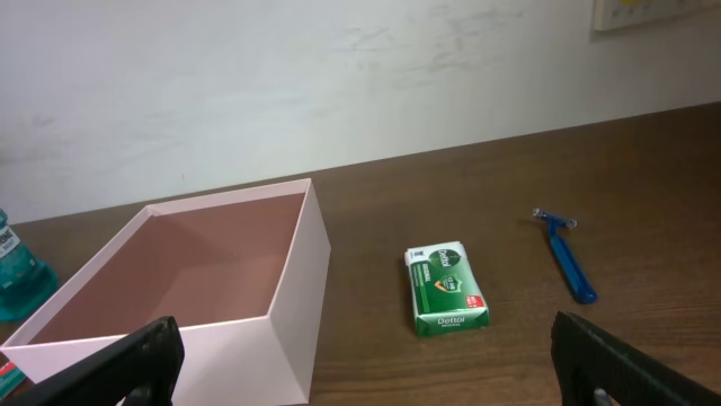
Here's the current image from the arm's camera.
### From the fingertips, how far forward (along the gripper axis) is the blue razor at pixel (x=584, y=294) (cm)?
Approximately 16.5 cm.

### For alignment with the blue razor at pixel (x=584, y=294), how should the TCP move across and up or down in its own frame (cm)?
Aligning the claw with the blue razor at pixel (x=584, y=294) in the gripper's own frame takes 18.2 cm to the right and 11.9 cm down.

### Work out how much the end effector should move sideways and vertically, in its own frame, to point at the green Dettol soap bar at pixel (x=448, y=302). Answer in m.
The gripper should go 0.071 m to the right and 0.121 m down.

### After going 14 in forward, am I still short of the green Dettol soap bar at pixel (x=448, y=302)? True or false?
false

